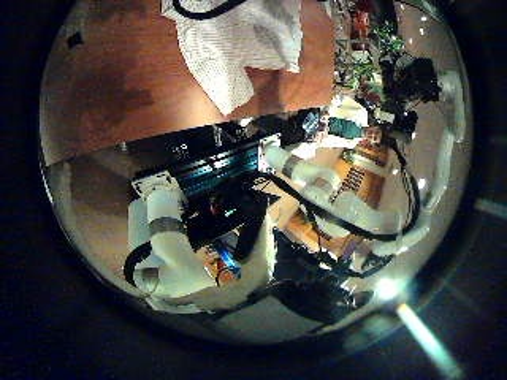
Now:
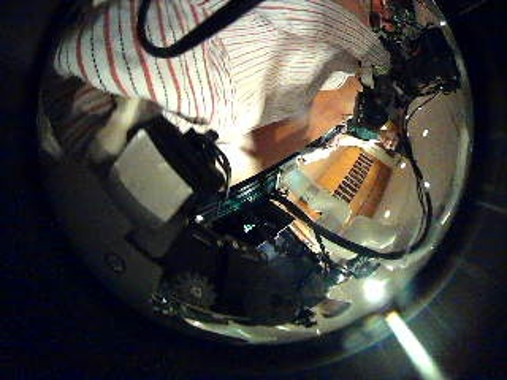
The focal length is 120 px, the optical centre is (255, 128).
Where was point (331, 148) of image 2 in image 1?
[316, 143]
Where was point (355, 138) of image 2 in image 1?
[339, 137]
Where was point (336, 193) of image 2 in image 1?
hidden
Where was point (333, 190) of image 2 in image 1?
hidden
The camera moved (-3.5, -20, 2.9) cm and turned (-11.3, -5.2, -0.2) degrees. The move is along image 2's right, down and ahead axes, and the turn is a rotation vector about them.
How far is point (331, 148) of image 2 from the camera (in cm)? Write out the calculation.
Same point in image 1: (316, 143)
Lens distortion: too large to triangulate
Depth by eye ≈ 83.8 cm
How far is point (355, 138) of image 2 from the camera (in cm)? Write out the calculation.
Same point in image 1: (339, 137)
Lens distortion: too large to triangulate
Depth by eye ≈ 94.0 cm
